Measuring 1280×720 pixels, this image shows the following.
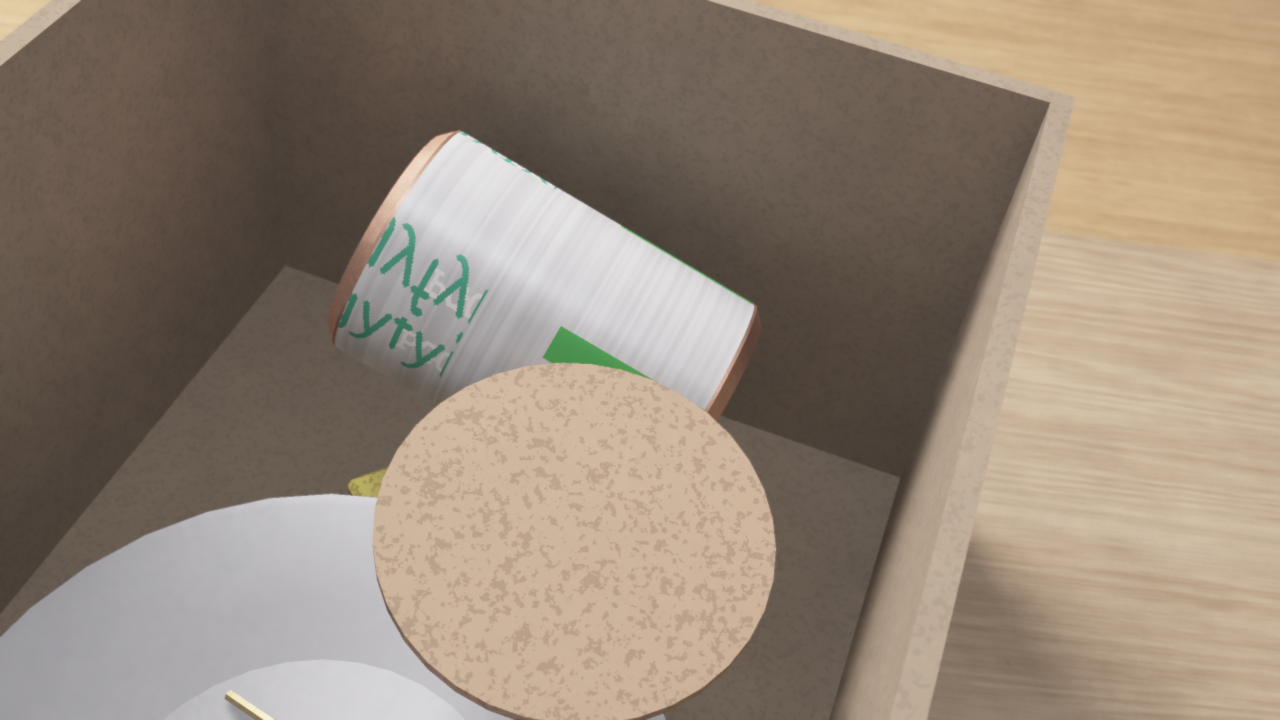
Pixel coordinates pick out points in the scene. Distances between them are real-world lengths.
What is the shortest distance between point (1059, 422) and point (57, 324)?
35.7cm

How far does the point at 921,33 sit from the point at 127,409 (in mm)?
1688

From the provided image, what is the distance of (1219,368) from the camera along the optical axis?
22.62 inches

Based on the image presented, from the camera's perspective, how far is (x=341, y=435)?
0.49 m

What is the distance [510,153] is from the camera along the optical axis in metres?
0.47

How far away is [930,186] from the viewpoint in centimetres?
42.2

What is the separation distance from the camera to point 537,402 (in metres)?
0.38

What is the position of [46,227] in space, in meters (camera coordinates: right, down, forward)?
(-0.163, -0.036, 0.390)

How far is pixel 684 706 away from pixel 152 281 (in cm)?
21.6

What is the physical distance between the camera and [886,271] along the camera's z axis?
450mm

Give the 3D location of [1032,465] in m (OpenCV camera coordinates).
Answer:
(0.146, 0.039, 0.527)

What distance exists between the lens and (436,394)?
1.333 feet

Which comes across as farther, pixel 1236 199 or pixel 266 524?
pixel 1236 199

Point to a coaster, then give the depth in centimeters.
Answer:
(573, 545), 35.3 centimeters

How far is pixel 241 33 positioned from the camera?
45.7 cm

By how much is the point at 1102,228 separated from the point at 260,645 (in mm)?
1527

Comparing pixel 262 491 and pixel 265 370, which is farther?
pixel 265 370

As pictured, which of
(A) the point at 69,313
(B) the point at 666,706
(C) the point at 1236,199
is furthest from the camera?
(C) the point at 1236,199
